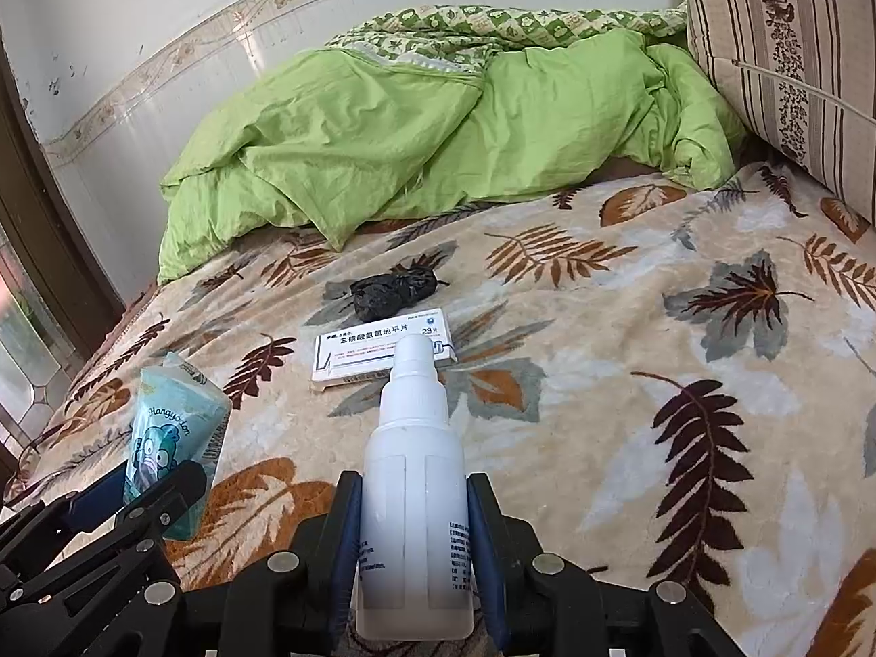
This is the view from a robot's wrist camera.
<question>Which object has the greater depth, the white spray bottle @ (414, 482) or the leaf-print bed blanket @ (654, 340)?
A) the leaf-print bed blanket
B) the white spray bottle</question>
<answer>A</answer>
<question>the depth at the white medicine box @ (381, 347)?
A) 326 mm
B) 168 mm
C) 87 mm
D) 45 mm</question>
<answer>A</answer>
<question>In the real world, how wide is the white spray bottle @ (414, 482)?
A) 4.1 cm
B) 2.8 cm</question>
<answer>B</answer>
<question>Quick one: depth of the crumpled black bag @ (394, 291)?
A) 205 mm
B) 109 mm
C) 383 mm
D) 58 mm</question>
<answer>C</answer>
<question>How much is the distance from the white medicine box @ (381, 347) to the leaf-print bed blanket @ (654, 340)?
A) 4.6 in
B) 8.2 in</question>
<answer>B</answer>
